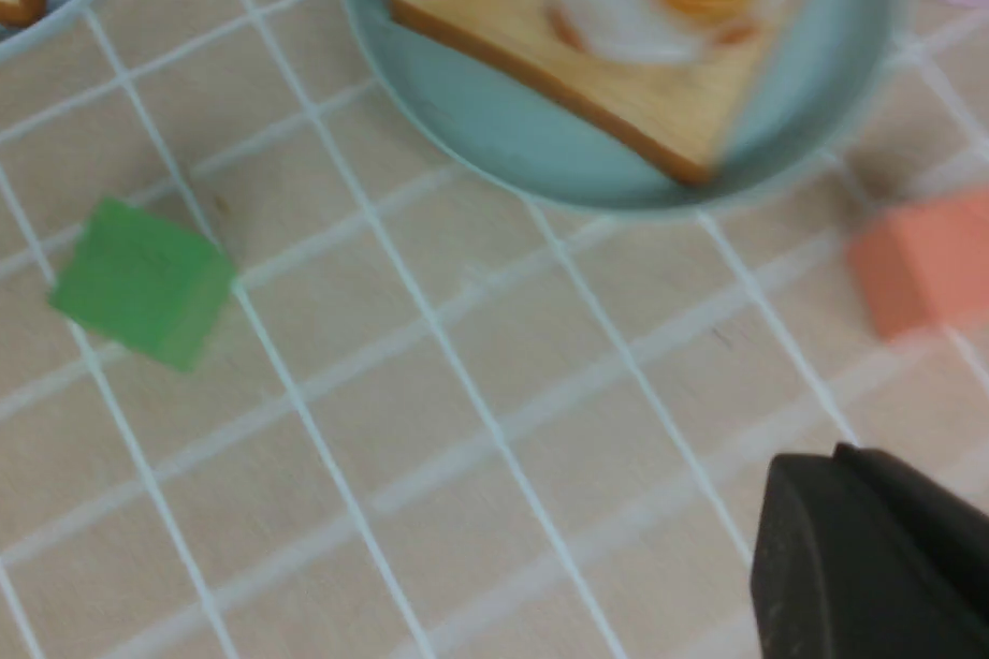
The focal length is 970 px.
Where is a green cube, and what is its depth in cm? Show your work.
Position in the image: (143, 284)
Opposite edges: (74, 250), (219, 316)
Size in the image = sqrt((219 - 74)^2 + (316 - 250)^2) = 159 px
True size ≈ 4.6 cm
Distance from the camera = focal length * true size / size in the image = 970 * 4.6 / 159 = 28.1 cm
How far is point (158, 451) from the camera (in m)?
0.299
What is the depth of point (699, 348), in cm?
31.3
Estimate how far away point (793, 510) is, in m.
0.103
